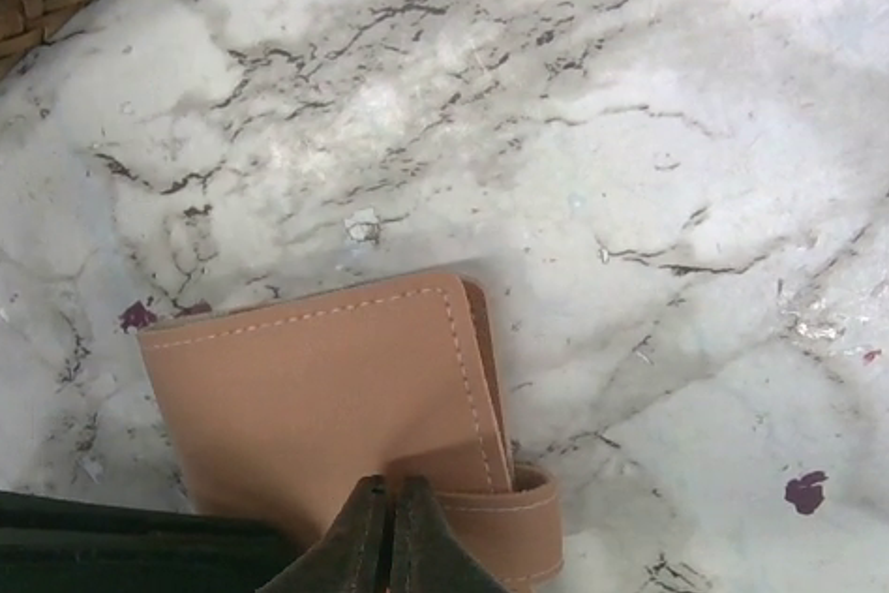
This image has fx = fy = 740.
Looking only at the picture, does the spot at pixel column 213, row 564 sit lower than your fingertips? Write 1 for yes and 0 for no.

1

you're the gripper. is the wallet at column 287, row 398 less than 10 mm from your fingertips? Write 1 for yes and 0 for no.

0

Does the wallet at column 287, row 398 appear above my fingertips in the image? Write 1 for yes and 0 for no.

1

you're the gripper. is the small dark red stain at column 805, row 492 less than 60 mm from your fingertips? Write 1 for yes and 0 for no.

0

